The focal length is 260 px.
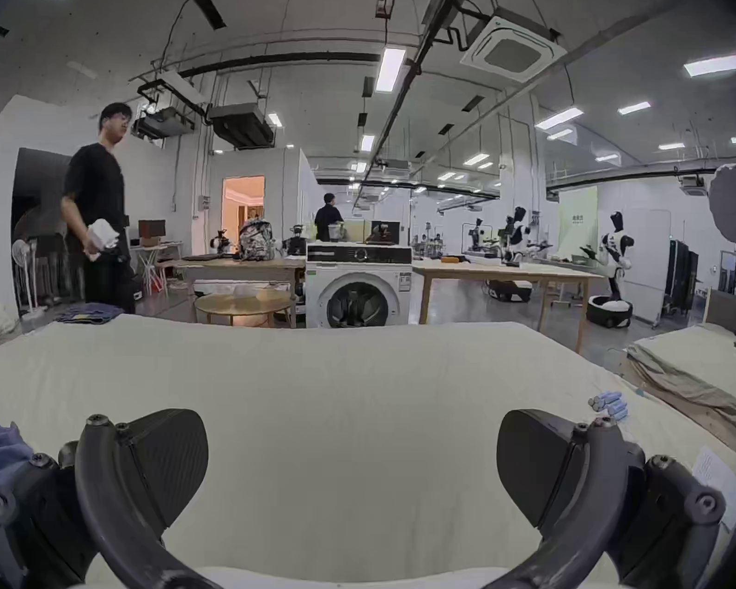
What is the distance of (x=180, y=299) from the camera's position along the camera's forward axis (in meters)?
3.267

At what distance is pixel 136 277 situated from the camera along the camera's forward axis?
9.083ft

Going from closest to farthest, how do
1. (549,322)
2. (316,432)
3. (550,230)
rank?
(316,432)
(549,322)
(550,230)

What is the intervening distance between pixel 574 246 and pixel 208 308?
555.6 centimetres

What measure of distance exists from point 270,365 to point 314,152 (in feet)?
28.706

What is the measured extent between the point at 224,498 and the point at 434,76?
7.717 metres

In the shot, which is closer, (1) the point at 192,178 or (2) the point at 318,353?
(2) the point at 318,353

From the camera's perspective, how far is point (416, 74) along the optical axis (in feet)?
10.478

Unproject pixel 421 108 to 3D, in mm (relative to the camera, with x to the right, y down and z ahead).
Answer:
(1774, -5822, 6846)

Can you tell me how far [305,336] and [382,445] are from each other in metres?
0.529

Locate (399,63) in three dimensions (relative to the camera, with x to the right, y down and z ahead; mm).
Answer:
(510, -3224, 2725)

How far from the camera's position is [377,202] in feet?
25.809

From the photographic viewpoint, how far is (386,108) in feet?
22.559

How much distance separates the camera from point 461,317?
3.364 metres

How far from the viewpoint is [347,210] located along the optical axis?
26.651ft

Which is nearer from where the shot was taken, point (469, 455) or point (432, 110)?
point (469, 455)

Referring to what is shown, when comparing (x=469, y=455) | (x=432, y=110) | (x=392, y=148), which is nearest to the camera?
(x=469, y=455)

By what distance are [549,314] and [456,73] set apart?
5931 millimetres

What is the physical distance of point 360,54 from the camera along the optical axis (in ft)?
9.102

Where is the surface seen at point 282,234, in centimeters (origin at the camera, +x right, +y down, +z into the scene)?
(-206.3, -144.6, 601.3)

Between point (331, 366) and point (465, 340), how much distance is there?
47.6 centimetres

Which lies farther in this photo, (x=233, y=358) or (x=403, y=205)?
(x=403, y=205)

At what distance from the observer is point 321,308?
1450mm
